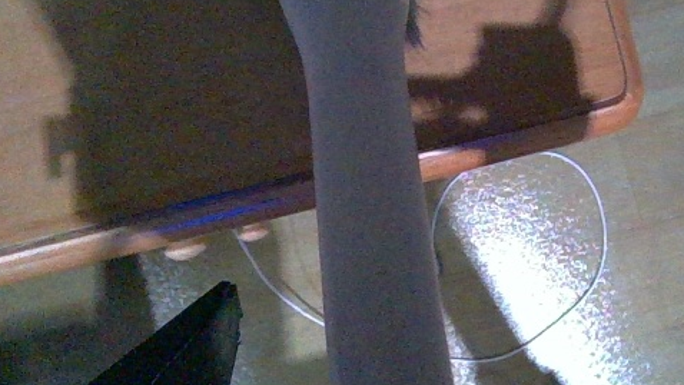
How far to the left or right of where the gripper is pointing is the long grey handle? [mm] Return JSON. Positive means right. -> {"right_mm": -12}
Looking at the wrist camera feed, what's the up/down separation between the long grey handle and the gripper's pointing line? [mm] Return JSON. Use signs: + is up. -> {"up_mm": -5}
